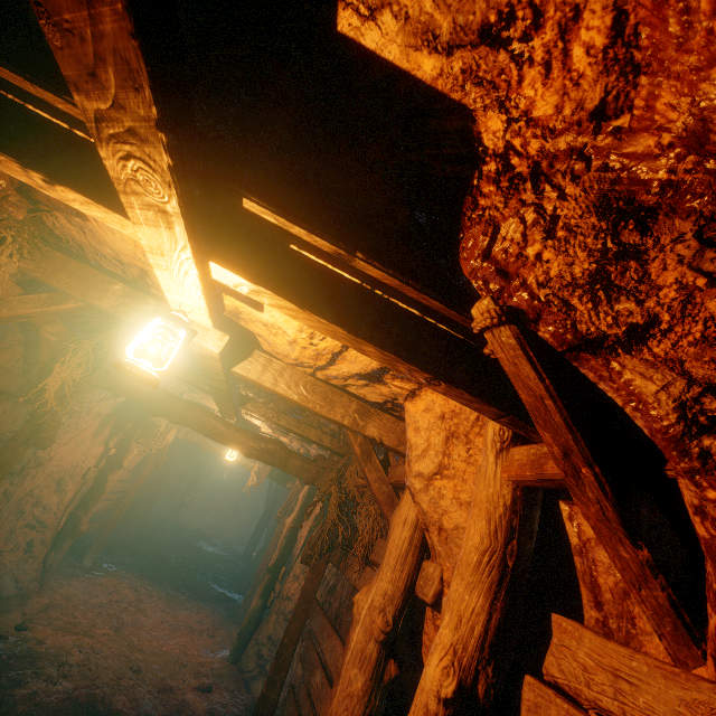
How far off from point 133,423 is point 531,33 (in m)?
9.41

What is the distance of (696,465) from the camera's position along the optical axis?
975 mm

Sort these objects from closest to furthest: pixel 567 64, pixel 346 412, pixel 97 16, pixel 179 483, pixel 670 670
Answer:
pixel 97 16, pixel 567 64, pixel 670 670, pixel 346 412, pixel 179 483

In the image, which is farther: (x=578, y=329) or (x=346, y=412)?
(x=346, y=412)

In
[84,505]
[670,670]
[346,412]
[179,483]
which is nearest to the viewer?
[670,670]

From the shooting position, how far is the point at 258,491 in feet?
76.6

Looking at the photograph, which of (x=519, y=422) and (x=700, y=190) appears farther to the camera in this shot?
(x=519, y=422)

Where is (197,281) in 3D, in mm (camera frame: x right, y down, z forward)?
(-769, -367, 1715)

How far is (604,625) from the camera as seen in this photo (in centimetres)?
157

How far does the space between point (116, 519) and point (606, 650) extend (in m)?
11.6

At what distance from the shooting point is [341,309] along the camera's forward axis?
1.73m

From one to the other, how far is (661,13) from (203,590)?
46.3 ft

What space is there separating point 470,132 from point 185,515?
24085mm

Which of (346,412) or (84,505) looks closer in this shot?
(346,412)

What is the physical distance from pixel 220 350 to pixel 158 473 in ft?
42.6

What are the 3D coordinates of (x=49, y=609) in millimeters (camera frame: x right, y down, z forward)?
(-5603, 4566, 6508)

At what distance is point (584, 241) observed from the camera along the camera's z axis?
1.11 m

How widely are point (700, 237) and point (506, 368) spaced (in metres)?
0.69

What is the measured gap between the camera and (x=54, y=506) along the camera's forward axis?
6.94 metres

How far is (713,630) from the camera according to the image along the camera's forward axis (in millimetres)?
1111

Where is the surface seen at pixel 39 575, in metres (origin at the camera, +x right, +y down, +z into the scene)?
(-6.08, 4.16, 6.84)

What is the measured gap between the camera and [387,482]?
3.70 m

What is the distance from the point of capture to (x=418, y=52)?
41.2 inches
